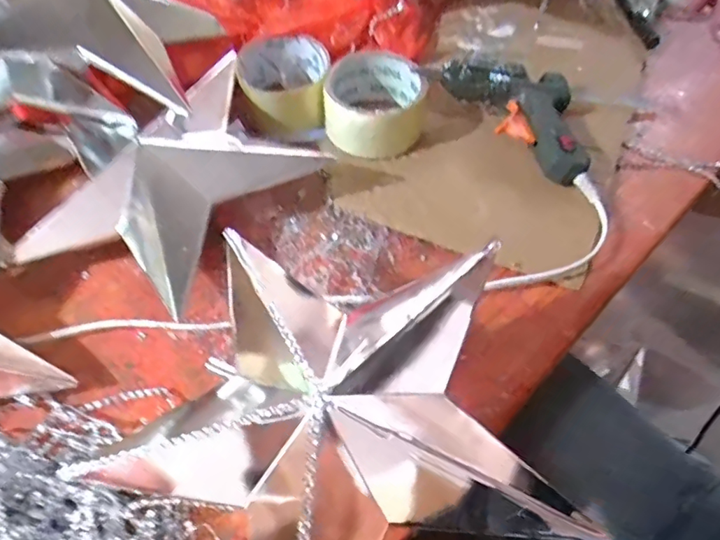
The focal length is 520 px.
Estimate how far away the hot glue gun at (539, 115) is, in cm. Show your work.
Endpoints: (453, 59), (584, 173)
Real size ≈ 14.0 cm
Apparent size = √((584 − 453)² + (173 − 59)²) = 174 px
Distance = focal length × real size ÷ apparent size = 520 × 14.0 ÷ 174 = 41.8 cm
